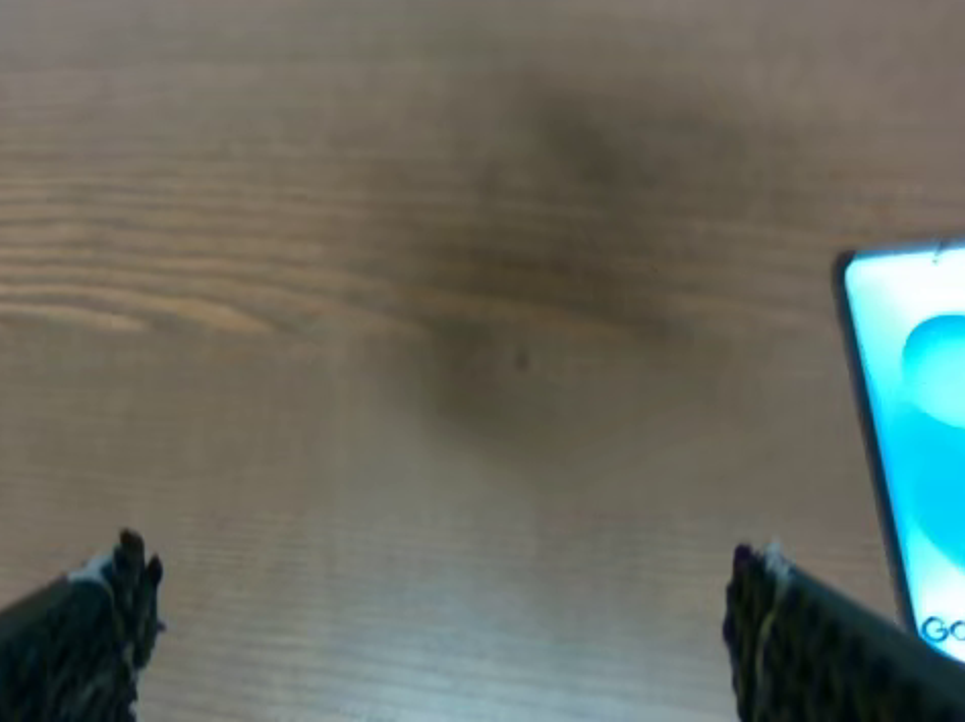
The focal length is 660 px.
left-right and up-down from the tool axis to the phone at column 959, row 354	206 millimetres to the right / 42 millimetres down
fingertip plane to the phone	164 millimetres
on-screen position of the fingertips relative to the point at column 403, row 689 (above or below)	above
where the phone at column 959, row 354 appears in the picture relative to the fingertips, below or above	above
